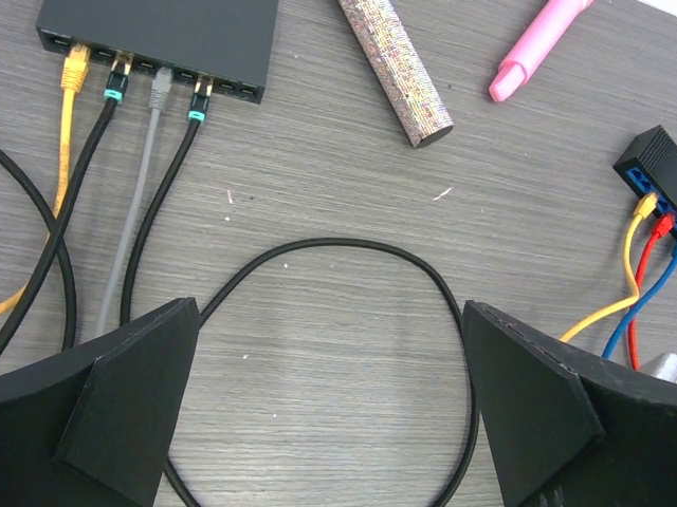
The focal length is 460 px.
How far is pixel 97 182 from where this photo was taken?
0.318 meters

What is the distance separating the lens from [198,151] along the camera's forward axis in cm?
34.7

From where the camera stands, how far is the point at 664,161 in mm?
481

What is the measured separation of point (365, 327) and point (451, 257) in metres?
0.103

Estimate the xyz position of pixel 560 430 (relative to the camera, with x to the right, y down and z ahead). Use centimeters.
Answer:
(4.2, 3.4, 8.7)

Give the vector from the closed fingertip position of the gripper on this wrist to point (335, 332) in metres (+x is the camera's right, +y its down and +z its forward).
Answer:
(0.002, 0.041, 0.197)

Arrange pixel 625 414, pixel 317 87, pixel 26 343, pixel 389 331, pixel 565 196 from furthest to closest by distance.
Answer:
pixel 565 196 → pixel 317 87 → pixel 389 331 → pixel 26 343 → pixel 625 414

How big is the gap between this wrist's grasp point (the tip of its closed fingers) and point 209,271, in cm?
19.9

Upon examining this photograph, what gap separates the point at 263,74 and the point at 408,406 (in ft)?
0.919

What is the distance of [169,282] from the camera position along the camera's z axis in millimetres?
317

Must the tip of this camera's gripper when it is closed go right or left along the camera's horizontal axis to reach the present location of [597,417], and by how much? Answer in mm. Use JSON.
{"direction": "right", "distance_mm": 46}

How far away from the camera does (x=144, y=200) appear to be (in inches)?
12.88

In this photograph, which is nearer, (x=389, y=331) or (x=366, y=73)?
(x=389, y=331)

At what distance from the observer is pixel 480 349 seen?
133 millimetres

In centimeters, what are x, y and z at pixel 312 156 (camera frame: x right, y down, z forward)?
(-2.1, -8.0, 37.8)

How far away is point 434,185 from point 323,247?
12.3 cm

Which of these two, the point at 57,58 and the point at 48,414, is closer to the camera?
the point at 48,414

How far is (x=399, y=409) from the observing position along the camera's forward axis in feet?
1.139

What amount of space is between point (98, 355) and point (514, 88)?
1.485ft

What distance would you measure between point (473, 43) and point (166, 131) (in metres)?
0.321

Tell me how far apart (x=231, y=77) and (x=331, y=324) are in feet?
0.664

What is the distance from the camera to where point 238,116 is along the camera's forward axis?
365 millimetres

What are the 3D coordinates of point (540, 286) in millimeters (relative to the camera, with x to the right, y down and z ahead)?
(185, 31, 419)

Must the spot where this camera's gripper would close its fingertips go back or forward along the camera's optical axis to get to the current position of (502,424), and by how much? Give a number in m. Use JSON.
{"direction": "back", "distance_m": 0.034}

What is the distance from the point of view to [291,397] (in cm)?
32.4

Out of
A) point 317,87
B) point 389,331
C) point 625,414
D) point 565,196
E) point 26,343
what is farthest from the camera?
point 565,196
